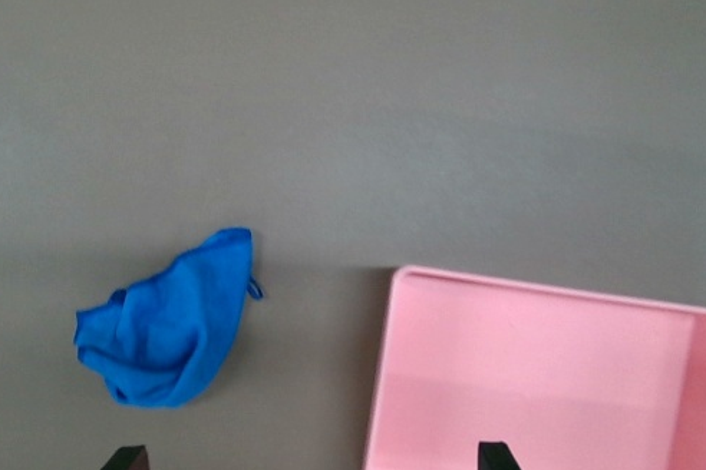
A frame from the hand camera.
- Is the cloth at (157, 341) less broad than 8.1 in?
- Yes
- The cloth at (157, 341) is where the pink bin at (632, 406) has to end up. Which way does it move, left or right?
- Left
